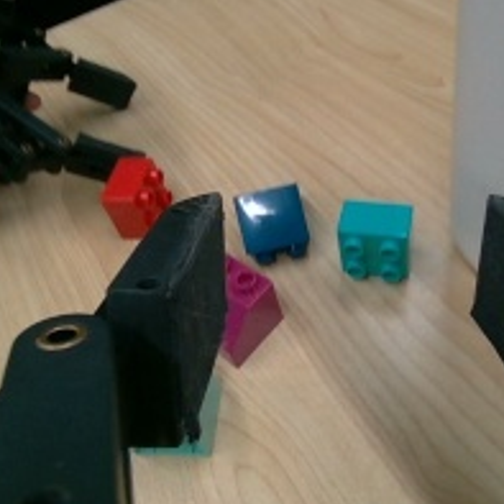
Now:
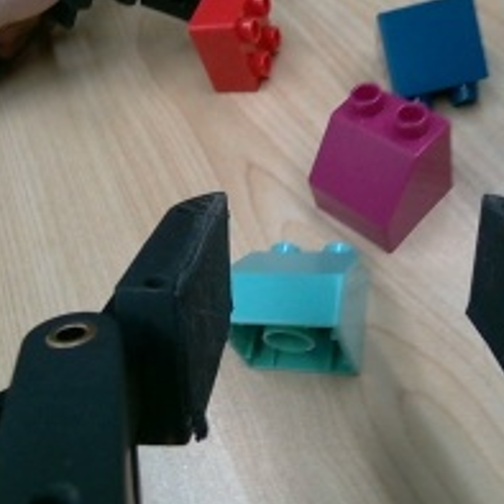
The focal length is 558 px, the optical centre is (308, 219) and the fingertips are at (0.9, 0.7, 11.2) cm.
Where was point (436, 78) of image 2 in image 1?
[275, 240]
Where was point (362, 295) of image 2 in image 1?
[217, 397]
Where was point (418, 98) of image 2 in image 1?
[264, 254]
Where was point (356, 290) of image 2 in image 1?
[215, 393]
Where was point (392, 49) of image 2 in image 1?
[245, 220]
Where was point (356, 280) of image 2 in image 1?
[215, 385]
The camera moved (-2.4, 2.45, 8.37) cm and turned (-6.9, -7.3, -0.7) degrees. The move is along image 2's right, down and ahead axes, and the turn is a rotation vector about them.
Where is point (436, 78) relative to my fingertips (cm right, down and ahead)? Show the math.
In image 1: (275, 240)
Lens distortion: small
With the camera's turn undone = (275, 240) rotated by (6.9, 7.3, 0.7) degrees = (346, 173)
Disparity in y = 173 − 78 = 95 px
Pixels from centre = 173 − 219 = -46 px
Depth = (focal length × move down − pixels from centre × move ahead) / disparity = (558 × 2.45 − (-46) × 8.37) / 95 = (1367.1 − (-385.02)) / 95 = 1752.12 / 95 = 18.4 cm
Right of the camera = (x − centre x) × depth / focal length = (436 − 308) × 18.4 / 558 = 4.2 cm
Down from the camera = (y − centre y) × depth / focal length = (78 − 219) × 18.4 / 558 = -4.6 cm
From the fingertips = (right, down, depth) − fingertips = (4.2, -4.6, 18.4) − (0.9, 0.7, 11.2) = (3.3, -5.3, 7.2) cm
Between the fingers? no
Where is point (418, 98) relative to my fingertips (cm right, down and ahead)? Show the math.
In image 1: (264, 254)
Lens distortion: small
With the camera's turn undone = (264, 254) rotated by (6.9, 7.3, 0.7) degrees = (335, 187)
Disparity in y = 187 − 98 = 89 px
Pixels from centre = 187 − 219 = -32 px
Depth = (focal length × move down − pixels from centre × move ahead) / disparity = (558 × 2.45 − (-32) × 8.37) / 89 = (1367.1 − (-267.84)) / 89 = 1634.94 / 89 = 18.4 cm
Right of the camera = (x − centre x) × depth / focal length = (418 − 308) × 18.4 / 558 = 3.6 cm
Down from the camera = (y − centre y) × depth / focal length = (98 − 219) × 18.4 / 558 = -4.0 cm
From the fingertips = (right, down, depth) − fingertips = (3.6, -4.0, 18.4) − (0.9, 0.7, 11.2) = (2.7, -4.7, 7.2) cm
Between the fingers? no
